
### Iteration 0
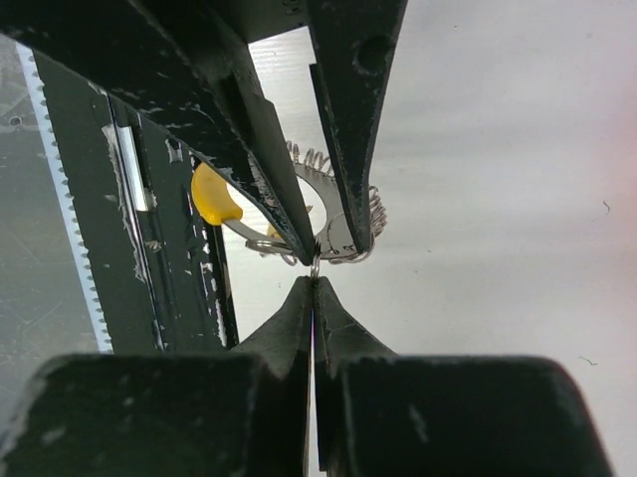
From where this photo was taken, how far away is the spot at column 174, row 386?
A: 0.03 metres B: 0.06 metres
A
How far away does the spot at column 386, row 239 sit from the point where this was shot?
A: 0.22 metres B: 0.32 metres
B
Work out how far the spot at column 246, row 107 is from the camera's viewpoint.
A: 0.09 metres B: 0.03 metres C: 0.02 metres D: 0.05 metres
A

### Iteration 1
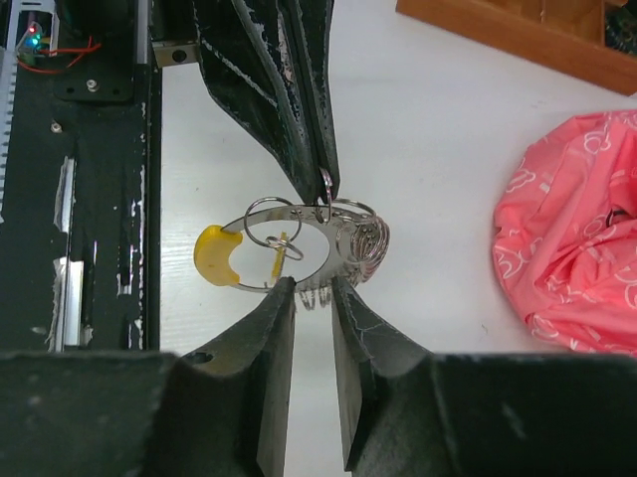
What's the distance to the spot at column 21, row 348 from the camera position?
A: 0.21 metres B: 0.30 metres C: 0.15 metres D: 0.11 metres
B
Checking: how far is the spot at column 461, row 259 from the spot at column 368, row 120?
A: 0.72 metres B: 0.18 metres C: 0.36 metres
B
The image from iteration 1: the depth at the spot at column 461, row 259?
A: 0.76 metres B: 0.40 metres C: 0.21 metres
B
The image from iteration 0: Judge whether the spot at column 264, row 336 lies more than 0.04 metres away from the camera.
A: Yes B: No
A
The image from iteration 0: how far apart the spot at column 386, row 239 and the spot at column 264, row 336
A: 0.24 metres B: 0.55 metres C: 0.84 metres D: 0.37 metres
A
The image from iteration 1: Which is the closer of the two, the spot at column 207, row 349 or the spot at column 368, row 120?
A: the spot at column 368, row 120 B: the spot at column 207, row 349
B
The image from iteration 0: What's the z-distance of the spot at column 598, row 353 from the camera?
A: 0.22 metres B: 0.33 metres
B
